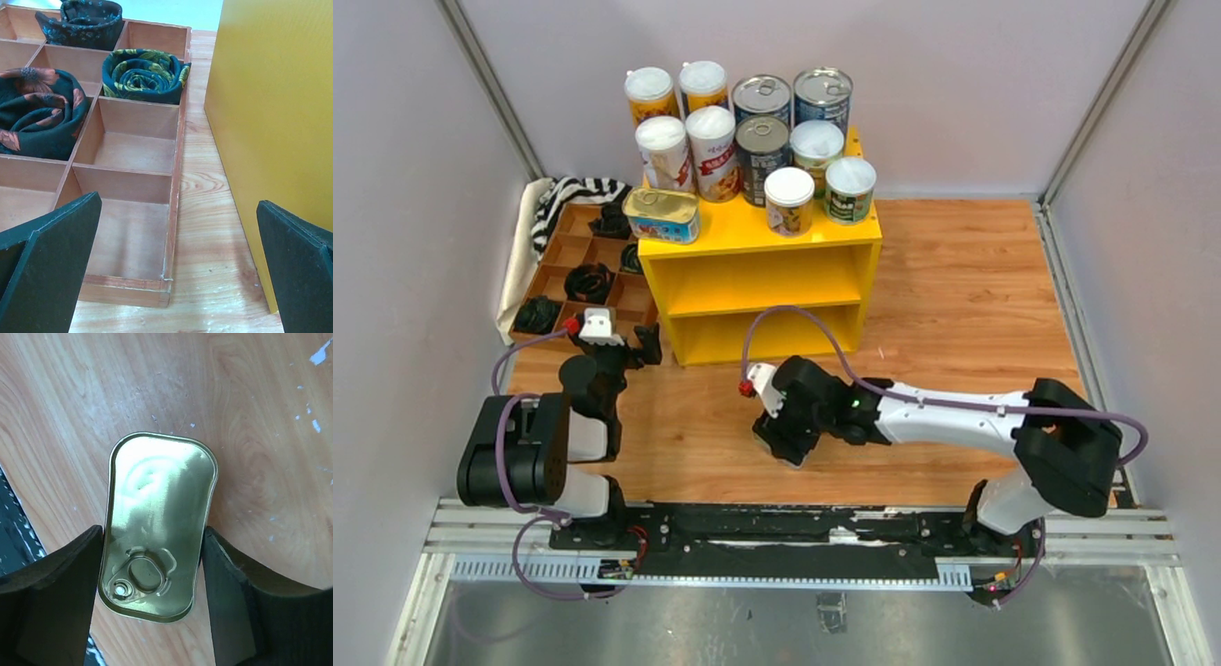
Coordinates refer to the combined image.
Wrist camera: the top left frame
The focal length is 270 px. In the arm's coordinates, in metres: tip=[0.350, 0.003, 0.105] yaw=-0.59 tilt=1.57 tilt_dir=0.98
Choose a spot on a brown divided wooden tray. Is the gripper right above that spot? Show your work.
Brown divided wooden tray: at (179, 160)
Where the gripper would land: (174, 238)
Error right in the picture ~ 0.001 m
Error up in the picture ~ 0.072 m
Picture right, in the arm's axes = (cos(yaw), sin(yaw)) = (cos(-0.59), sin(-0.59)) = (0.831, -0.556)
Picture up, in the arm's axes = (-sin(yaw), cos(yaw)) = (0.556, 0.831)
Move = error right * picture right + error up * picture up = 0.001 * (0.831, -0.556) + 0.072 * (0.556, 0.831) = (0.041, 0.059) m
Goal = tip + move = (0.350, 0.003) + (0.041, 0.059) = (0.391, 0.062) m
Length of the move = sqrt(0.041**2 + 0.059**2) = 0.072 m
Lined up (within 0.02 m)? 0.072 >= 0.02, so no
